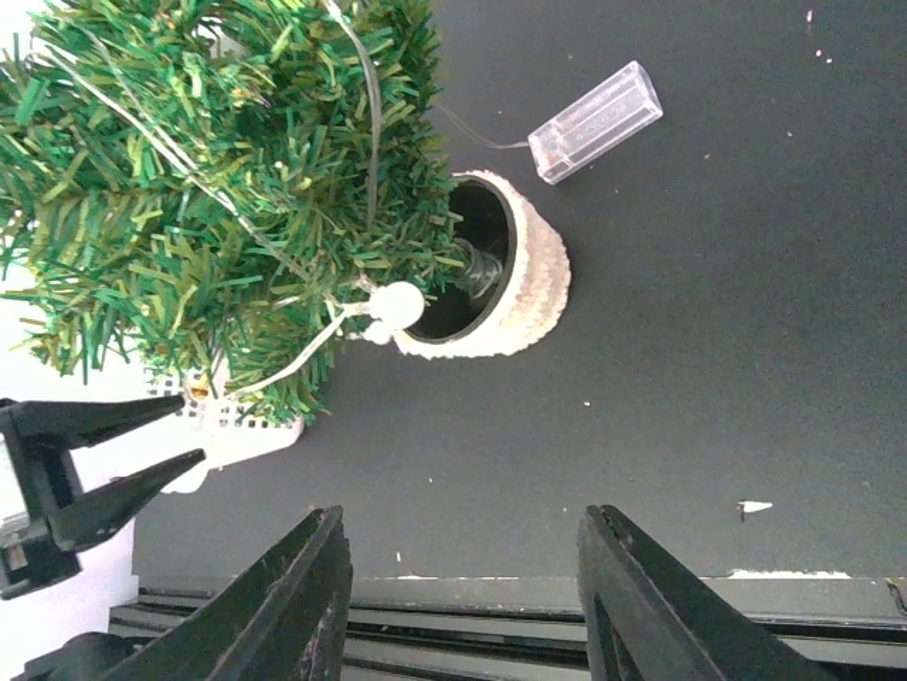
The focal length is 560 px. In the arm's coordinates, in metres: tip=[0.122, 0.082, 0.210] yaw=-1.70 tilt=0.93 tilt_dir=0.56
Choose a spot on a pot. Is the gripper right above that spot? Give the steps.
Pot: pixel (525, 305)
Spot straight below the gripper: (763, 491)
Gap right in the picture ≈ -0.092 m
Gap up in the picture ≈ 0.095 m
Picture right, in the arm's axes = (cos(yaw), sin(yaw)) = (cos(-1.70), sin(-1.70)) = (-0.129, -0.992)
Picture up, in the arm's axes = (-sin(yaw), cos(yaw)) = (0.992, -0.129)
Move = gap right × picture right + gap up × picture up = -0.092 × (-0.129, -0.992) + 0.095 × (0.992, -0.129) = (0.106, 0.079) m
Goal = tip + move = (0.122, 0.082) + (0.106, 0.079) = (0.228, 0.161) m
Distance to move = √(0.106² + 0.079²) = 0.132 m
Lined up (within 0.02 m)? 0.132 ≥ 0.02, so no
